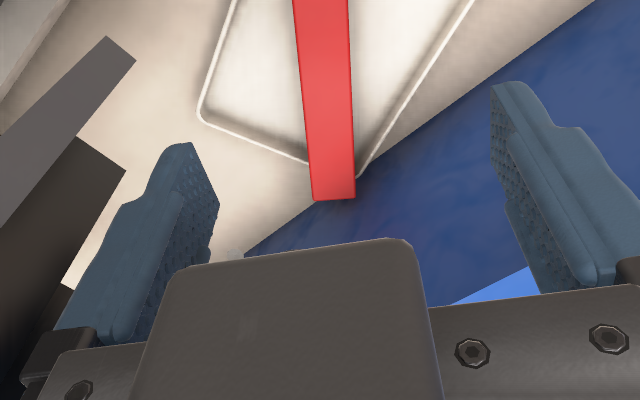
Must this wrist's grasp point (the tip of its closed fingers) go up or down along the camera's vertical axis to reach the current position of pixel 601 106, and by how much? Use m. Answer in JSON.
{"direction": "up", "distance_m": 0.027}

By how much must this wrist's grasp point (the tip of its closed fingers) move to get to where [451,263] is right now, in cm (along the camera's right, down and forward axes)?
(5.7, 4.7, 7.4)

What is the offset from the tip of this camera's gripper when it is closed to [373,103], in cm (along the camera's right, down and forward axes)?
(2.8, -4.8, 15.8)

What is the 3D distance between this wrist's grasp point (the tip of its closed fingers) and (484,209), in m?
0.111

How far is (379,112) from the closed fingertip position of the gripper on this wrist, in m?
0.171

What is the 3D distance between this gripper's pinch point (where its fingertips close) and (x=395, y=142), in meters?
0.188

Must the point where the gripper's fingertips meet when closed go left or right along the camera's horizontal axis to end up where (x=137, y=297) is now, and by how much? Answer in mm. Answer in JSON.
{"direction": "left", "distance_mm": 48}

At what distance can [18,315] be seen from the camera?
0.127 m

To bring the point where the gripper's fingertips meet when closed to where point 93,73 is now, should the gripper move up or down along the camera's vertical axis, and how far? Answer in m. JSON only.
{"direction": "up", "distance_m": 0.025}

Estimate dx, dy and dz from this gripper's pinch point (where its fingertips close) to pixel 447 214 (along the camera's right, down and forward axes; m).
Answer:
(0.061, 0.024, 0.097)

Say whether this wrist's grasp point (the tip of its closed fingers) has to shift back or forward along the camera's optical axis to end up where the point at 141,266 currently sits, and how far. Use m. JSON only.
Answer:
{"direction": "back", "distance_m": 0.045}

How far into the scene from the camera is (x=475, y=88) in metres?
0.307

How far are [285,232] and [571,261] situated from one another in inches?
11.86

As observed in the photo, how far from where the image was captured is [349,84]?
0.909 ft

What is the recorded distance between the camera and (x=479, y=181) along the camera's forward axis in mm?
251

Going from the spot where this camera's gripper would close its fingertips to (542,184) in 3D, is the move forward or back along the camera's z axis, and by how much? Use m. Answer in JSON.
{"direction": "back", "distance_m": 0.053}

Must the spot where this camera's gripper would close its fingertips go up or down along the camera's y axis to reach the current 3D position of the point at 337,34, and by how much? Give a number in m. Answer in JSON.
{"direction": "up", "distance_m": 0.075}

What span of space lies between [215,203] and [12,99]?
245 mm

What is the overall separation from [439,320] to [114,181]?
145mm

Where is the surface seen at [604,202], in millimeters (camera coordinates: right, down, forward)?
(57, 1, 94)
